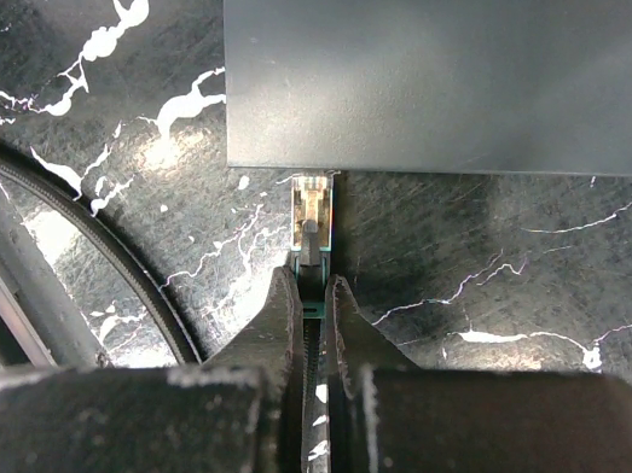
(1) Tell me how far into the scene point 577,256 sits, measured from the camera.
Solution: 5.4 inches
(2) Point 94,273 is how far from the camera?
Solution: 6.7 inches
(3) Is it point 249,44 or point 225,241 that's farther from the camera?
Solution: point 225,241
